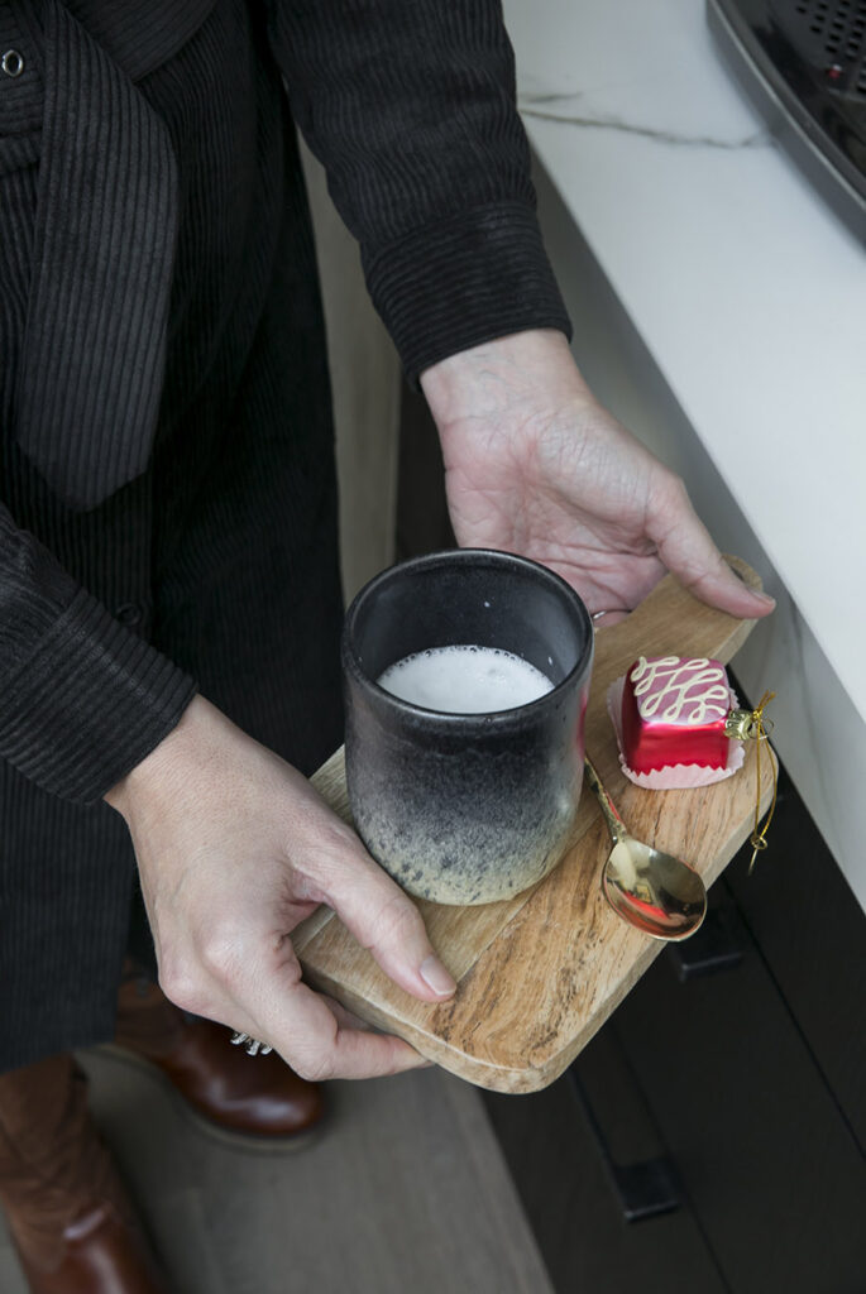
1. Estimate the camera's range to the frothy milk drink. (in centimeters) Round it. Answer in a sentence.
The photo places the frothy milk drink at a depth of 62 centimeters.
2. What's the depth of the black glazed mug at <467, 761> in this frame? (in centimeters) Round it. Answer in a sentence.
The camera is separated from the black glazed mug at <467, 761> by 56 centimeters.
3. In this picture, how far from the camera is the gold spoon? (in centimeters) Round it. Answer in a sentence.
From where the picture was taken, the gold spoon is about 61 centimeters away.
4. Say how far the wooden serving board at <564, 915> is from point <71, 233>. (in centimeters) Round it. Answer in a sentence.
The distance from the wooden serving board at <564, 915> to point <71, 233> is 28 centimeters.
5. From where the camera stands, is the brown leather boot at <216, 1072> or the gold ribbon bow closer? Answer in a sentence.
Between the brown leather boot at <216, 1072> and the gold ribbon bow, the lens is nearest to the gold ribbon bow.
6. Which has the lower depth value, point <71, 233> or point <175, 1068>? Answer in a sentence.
From the camera's viewpoint, the closer of point <71, 233> and point <175, 1068> is point <71, 233>.
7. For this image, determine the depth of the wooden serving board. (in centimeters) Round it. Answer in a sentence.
The camera is separated from the wooden serving board by 61 centimeters.
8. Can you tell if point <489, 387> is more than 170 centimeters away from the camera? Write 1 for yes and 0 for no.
0
